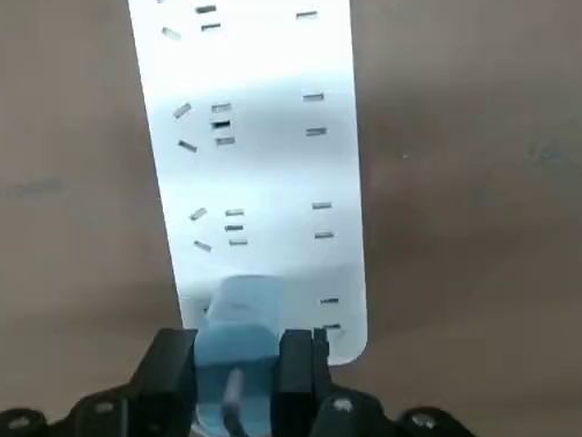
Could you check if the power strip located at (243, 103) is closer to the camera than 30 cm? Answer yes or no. Yes.
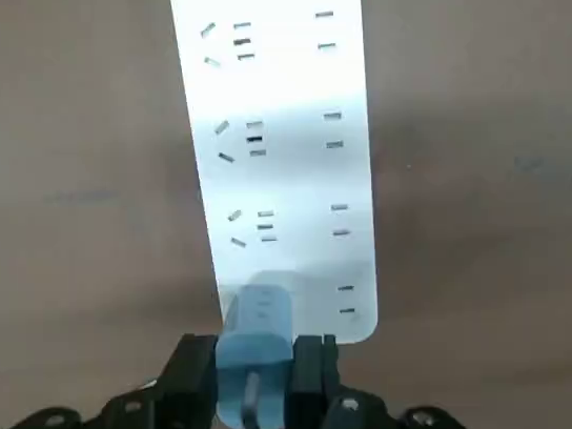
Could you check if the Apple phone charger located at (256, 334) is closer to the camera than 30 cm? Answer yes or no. Yes.
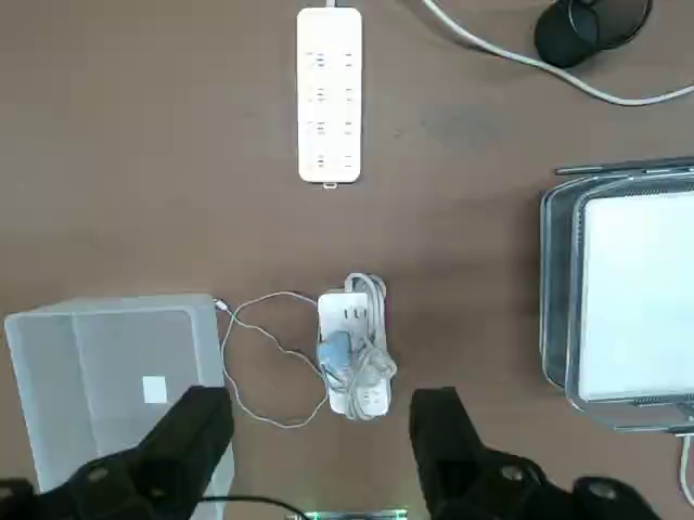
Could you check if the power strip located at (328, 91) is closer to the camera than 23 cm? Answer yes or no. No.
